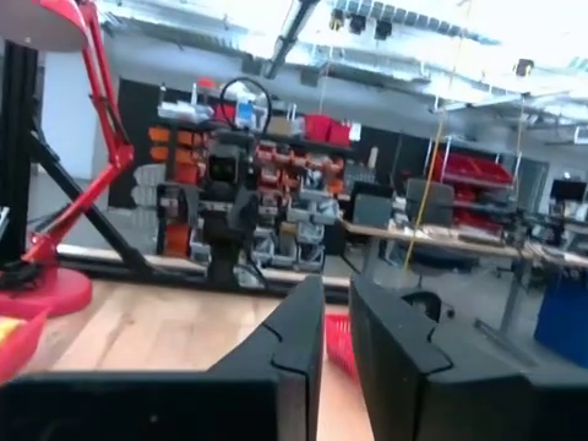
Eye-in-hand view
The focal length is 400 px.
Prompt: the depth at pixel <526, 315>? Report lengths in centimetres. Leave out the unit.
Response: 343.5

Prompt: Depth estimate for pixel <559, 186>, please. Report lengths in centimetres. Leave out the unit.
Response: 473.0

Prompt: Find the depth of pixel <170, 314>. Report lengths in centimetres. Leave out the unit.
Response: 61.7

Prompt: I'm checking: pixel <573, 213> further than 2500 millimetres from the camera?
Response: Yep

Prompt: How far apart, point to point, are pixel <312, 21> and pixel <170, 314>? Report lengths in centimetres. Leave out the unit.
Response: 432.2

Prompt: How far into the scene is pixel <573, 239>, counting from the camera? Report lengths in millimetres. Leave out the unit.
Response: 4537

